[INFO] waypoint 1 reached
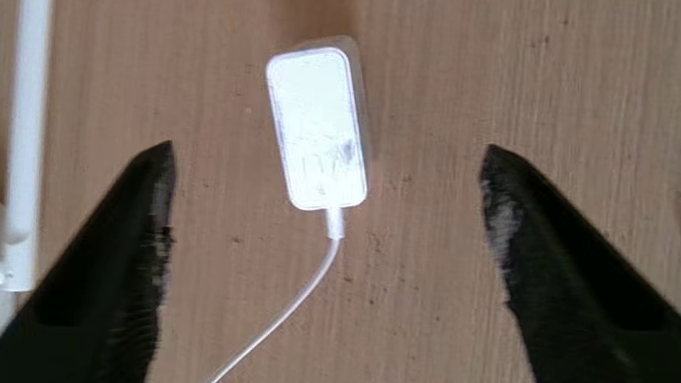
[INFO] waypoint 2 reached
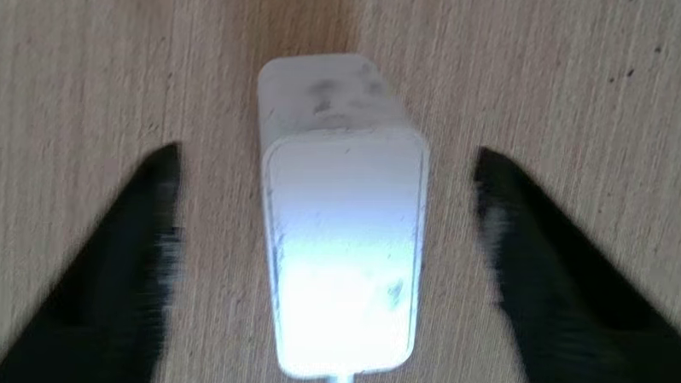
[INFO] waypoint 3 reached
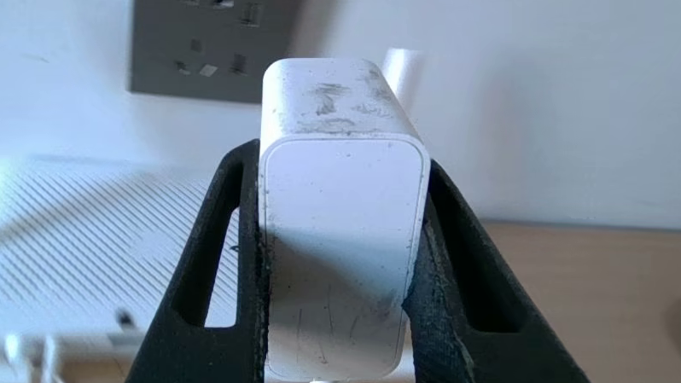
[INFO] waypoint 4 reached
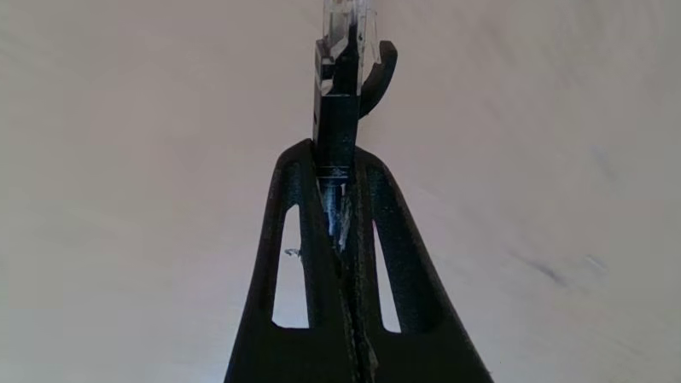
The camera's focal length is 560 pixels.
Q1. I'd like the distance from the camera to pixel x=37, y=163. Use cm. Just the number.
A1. 19.3

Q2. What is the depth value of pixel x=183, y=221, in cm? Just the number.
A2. 19.7

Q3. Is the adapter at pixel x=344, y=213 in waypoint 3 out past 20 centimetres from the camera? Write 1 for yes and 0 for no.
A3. 0

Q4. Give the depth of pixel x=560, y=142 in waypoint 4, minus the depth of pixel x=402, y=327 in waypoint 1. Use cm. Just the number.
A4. -7.0

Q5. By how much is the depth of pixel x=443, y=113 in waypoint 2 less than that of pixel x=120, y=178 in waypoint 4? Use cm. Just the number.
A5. 3.0

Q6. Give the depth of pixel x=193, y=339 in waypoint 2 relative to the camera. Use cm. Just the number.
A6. 16.4

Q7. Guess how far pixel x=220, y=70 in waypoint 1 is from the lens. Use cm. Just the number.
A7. 25.0

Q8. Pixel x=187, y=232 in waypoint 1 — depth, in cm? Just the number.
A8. 25.6

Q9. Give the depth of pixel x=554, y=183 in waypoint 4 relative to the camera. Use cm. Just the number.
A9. 17.7

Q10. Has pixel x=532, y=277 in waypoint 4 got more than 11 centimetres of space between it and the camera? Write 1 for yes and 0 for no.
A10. 1

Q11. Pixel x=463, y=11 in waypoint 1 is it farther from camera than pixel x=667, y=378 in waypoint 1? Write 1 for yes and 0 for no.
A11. 1

